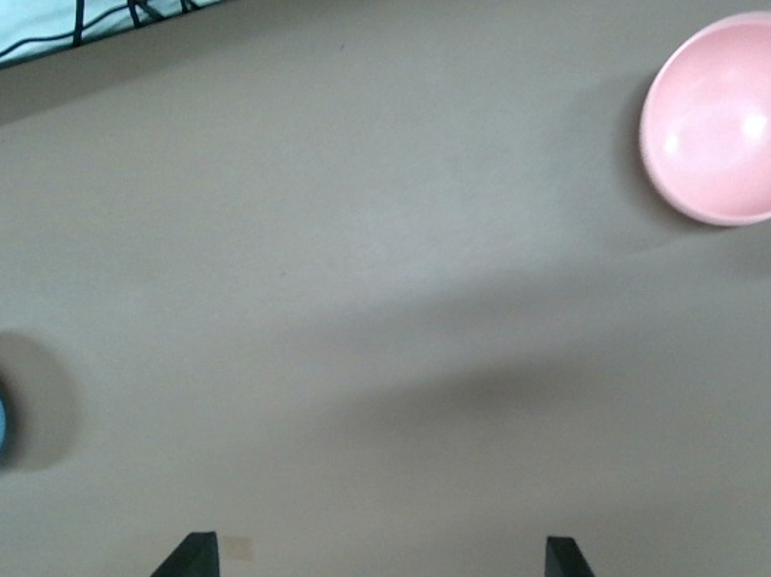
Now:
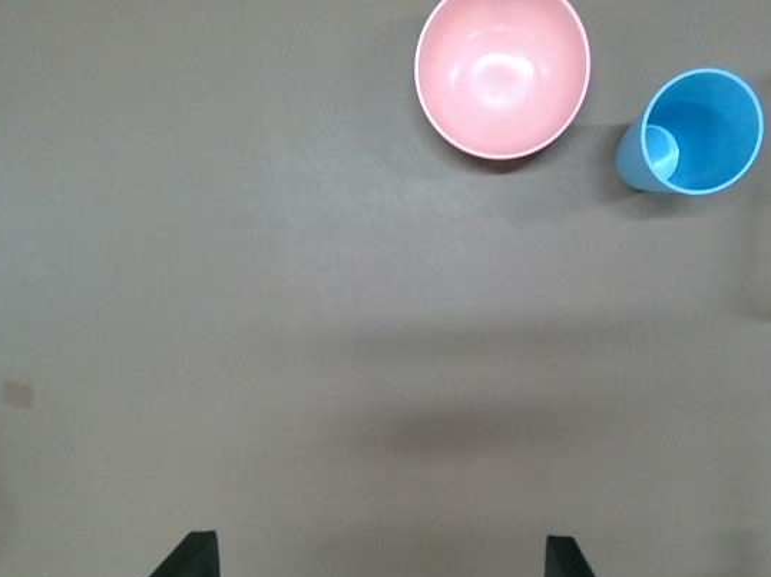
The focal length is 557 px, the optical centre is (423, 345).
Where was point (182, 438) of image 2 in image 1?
[412, 560]
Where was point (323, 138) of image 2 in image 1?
[526, 224]
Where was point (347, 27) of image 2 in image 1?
[538, 103]
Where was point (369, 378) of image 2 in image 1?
[607, 468]
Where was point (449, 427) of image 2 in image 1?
[702, 505]
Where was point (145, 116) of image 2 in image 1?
[332, 236]
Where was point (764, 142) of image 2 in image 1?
out of view
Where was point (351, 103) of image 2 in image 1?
[553, 182]
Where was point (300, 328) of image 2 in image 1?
[526, 427]
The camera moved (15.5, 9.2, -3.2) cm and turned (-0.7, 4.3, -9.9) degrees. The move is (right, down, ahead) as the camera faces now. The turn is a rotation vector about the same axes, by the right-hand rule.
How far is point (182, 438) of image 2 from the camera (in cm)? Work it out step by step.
Same point in image 1: (412, 560)
Lens distortion: small
With the camera's turn undone = (412, 560) rotated by (0.7, -4.3, 9.9) degrees = (334, 545)
Shift in x = 334 − 182 = 152 px
Pixels from centre = 334 − 423 = -89 px
Depth = (focal length × move right − pixels from centre × move ahead) ÷ shift = (557 × 15.5 − (-89) × (-3.2)) ÷ 152 = (8633.5 − 284.8) ÷ 152 = 8348.7 ÷ 152 = 54.9 cm
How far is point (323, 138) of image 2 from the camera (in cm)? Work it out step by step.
Same point in image 1: (526, 224)
Lens distortion: small
With the camera's turn undone = (526, 224) rotated by (0.7, -4.3, 9.9) degrees = (503, 234)
Shift in x = 503 − 323 = 180 px
Pixels from centre = 503 − 423 = 80 px
Depth = (focal length × move right − pixels from centre × move ahead) ÷ shift = (557 × 15.5 − 80 × (-3.2)) ÷ 180 = (8633.5 − (-256)) ÷ 180 = 8889.5 ÷ 180 = 49.4 cm
